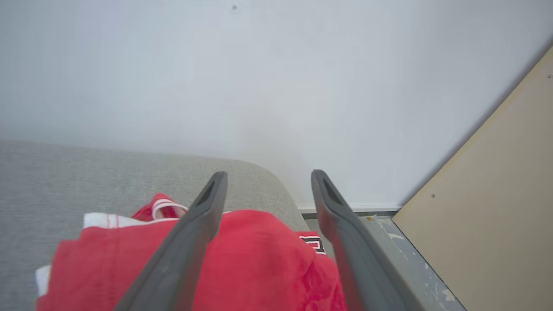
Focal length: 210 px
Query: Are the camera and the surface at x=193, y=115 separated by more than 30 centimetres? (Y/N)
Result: Y
